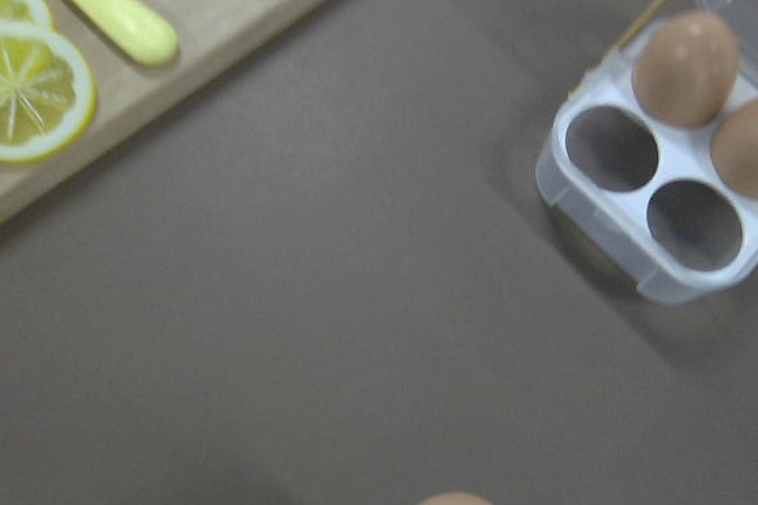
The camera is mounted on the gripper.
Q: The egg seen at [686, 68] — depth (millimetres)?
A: Approximately 264mm.
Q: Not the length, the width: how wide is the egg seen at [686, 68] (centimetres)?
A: About 4.1cm, judging by the image.
